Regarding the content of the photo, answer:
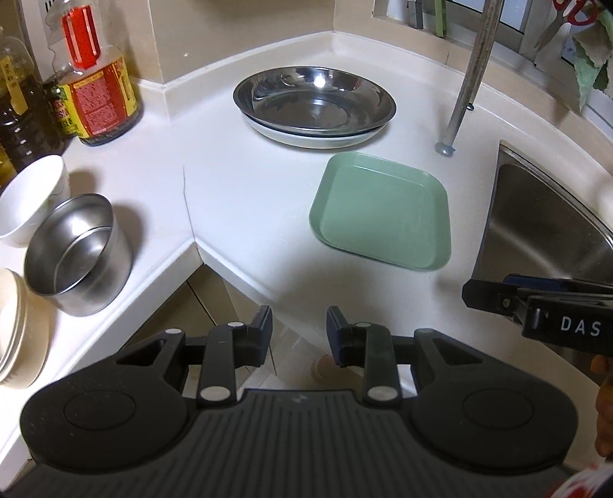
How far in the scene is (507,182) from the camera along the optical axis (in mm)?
439

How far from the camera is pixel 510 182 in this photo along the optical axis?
43.3 centimetres

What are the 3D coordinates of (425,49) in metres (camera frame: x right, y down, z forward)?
(0.283, -0.424, 0.484)

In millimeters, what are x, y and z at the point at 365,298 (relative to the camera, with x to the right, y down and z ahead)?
(56, 47, 230)

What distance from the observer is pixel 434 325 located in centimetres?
21.6

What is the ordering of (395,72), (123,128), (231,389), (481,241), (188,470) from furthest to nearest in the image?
(395,72), (123,128), (481,241), (231,389), (188,470)

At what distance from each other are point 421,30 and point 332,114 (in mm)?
383

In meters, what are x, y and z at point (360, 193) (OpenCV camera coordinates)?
(0.064, -0.049, 0.287)

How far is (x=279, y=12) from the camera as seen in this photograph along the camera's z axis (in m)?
0.422

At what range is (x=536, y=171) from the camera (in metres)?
0.396

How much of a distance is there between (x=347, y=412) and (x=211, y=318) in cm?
37.7

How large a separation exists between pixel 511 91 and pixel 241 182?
582mm

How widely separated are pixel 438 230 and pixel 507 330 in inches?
4.92

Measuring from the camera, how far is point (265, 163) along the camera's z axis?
32.4 centimetres

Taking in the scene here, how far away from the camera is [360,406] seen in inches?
2.17

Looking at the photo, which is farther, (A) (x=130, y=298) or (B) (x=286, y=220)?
(B) (x=286, y=220)

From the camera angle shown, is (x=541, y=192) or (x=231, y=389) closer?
(x=231, y=389)

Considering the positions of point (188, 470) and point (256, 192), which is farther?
point (256, 192)

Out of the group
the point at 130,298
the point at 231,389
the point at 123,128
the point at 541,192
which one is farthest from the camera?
the point at 541,192

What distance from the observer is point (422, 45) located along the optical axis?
481 millimetres

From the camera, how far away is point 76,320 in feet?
0.664

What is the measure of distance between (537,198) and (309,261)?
0.500 meters

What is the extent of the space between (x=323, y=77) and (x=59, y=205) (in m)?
0.398
